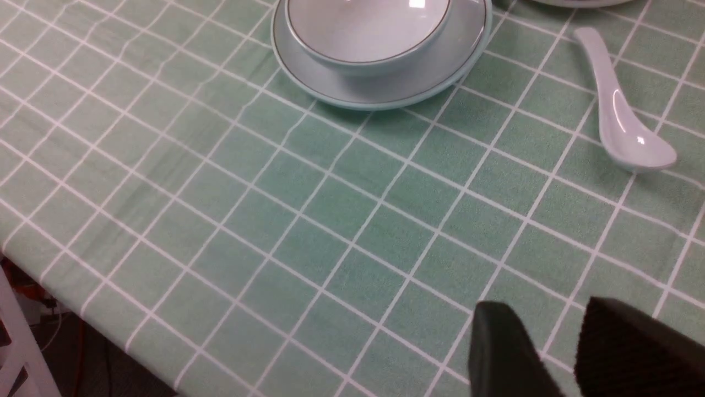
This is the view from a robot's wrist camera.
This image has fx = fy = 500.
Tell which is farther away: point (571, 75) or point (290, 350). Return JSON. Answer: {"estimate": "point (571, 75)"}
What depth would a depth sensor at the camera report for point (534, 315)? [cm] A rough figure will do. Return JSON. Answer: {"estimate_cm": 33}
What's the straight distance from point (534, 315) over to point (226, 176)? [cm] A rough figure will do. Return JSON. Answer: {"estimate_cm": 25}
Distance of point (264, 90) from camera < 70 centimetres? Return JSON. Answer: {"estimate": true}
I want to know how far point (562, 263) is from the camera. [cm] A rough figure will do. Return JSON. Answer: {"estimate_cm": 34}
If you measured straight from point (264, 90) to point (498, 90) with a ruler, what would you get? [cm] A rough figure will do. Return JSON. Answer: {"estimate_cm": 19}
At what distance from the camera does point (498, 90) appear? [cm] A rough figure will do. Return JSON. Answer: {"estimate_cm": 40}
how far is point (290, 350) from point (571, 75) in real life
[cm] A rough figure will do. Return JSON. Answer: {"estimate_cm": 30}
